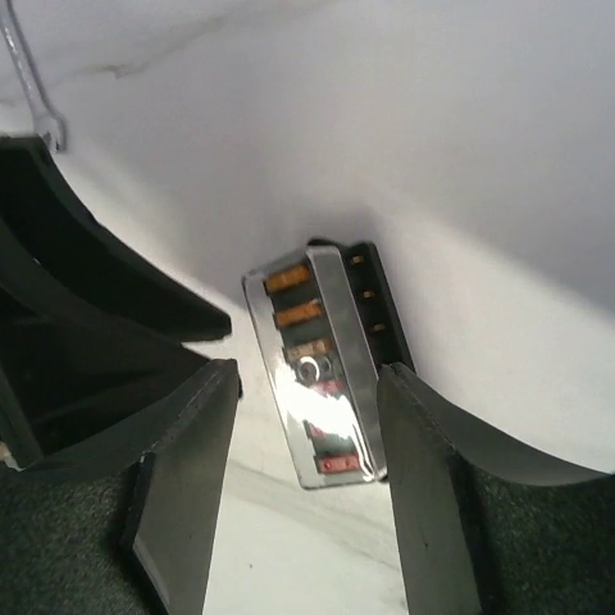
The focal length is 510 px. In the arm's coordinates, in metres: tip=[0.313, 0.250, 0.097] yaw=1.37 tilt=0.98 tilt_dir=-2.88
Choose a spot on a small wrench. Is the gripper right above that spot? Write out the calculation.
Small wrench: at (49, 124)
Where the gripper would land: (401, 348)
Gap right in the picture ~ -0.270 m
Gap up in the picture ~ 0.144 m
Picture right, in the arm's axes = (cos(yaw), sin(yaw)) = (cos(1.37), sin(1.37)) = (0.199, 0.980)
Picture up, in the arm's axes = (-sin(yaw), cos(yaw)) = (-0.980, 0.199)
Move = gap right * picture right + gap up * picture up = -0.270 * (0.199, 0.980) + 0.144 * (-0.980, 0.199) = (-0.195, -0.236) m
Goal = tip + move = (0.313, 0.250) + (-0.195, -0.236) = (0.118, 0.014) m
Distance to move = sqrt((-0.195)**2 + (-0.236)**2) = 0.306 m
Lined up (within 0.02 m)? 0.306 >= 0.02, so no
